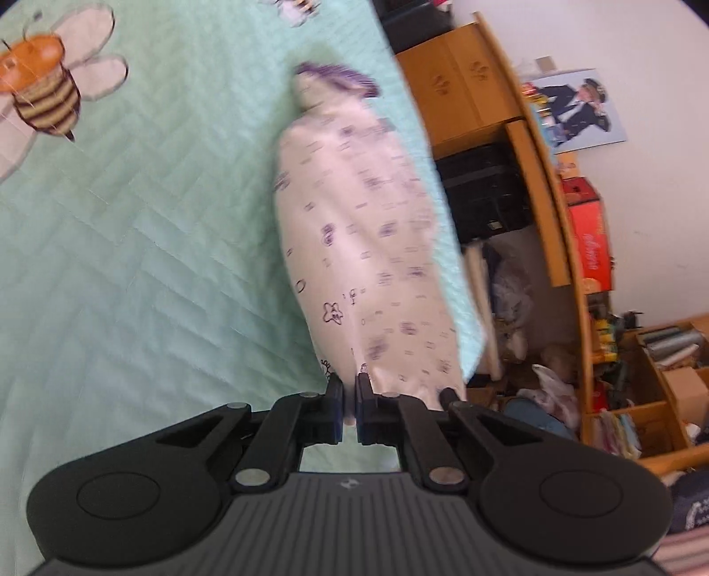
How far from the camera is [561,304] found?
1.253 metres

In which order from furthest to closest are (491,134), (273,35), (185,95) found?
(491,134)
(273,35)
(185,95)

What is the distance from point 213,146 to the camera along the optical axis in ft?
0.551

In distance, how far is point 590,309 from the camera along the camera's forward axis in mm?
1082

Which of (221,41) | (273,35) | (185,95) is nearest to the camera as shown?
(185,95)

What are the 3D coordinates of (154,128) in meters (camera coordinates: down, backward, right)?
(-0.093, -0.137, -0.105)

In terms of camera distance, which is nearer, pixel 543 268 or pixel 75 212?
pixel 75 212

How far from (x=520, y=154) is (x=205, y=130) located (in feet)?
3.159

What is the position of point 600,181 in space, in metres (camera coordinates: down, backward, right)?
(-0.529, -1.065, 1.109)

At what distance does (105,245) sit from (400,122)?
1.313 ft

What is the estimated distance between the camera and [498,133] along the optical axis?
934 millimetres

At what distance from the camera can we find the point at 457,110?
911 mm

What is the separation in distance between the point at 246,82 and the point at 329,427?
23.4cm

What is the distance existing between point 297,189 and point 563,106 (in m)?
1.525

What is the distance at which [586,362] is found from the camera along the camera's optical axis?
0.836 metres

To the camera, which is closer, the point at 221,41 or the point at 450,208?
the point at 221,41

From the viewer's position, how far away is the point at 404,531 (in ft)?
0.151

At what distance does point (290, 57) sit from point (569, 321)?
1503 mm

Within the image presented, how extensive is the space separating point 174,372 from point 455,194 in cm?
118.2

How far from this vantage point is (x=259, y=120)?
20.1 centimetres

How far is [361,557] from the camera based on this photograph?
0.041 meters

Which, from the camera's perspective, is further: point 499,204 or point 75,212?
point 499,204

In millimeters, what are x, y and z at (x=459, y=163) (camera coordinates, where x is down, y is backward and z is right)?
(-522, -1119, 419)
